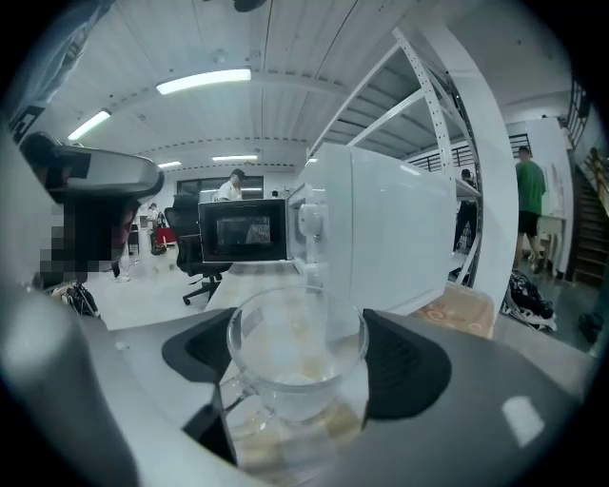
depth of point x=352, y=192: 0.14m.
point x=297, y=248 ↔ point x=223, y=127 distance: 3.51m.
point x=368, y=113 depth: 1.01m.
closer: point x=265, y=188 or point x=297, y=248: Point x=297, y=248.
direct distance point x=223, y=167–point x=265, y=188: 1.75m.
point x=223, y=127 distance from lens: 2.38m.
